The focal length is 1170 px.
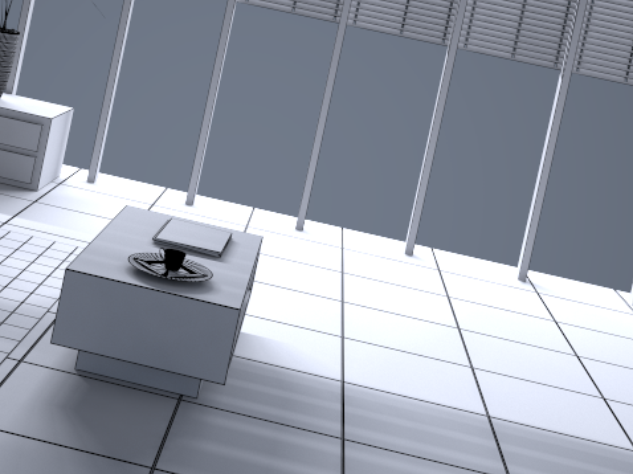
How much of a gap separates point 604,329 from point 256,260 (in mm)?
2666

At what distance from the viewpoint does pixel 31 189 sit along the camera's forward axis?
23.0 ft

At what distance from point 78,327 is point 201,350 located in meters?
0.45

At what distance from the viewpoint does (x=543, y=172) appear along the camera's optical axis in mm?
7488

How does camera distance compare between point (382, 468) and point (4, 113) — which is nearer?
point (382, 468)

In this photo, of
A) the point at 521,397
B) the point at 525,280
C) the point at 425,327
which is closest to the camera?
the point at 521,397

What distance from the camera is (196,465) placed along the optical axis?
3929mm

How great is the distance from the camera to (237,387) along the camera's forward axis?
15.3 ft

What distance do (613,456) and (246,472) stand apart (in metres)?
1.69

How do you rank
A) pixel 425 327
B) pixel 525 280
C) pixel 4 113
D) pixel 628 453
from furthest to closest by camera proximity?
pixel 525 280, pixel 4 113, pixel 425 327, pixel 628 453

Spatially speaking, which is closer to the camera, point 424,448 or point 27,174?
point 424,448

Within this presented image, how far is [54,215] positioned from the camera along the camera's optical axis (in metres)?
6.56

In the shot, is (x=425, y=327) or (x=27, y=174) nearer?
(x=425, y=327)

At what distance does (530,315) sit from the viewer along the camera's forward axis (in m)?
6.82

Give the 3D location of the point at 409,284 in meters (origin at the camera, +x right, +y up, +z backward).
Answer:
(0.53, -0.25, -6.89)

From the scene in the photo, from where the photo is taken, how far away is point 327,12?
7414mm

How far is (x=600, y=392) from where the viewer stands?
572cm

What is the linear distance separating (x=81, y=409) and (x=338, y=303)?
7.31ft

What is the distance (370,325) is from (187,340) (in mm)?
1748

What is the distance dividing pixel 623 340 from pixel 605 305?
0.78m

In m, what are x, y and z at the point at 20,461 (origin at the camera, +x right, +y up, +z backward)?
(-0.89, -0.66, -3.65)

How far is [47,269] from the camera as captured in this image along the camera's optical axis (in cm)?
554

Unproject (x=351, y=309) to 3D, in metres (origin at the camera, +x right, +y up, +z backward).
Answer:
(0.17, -0.35, -6.10)
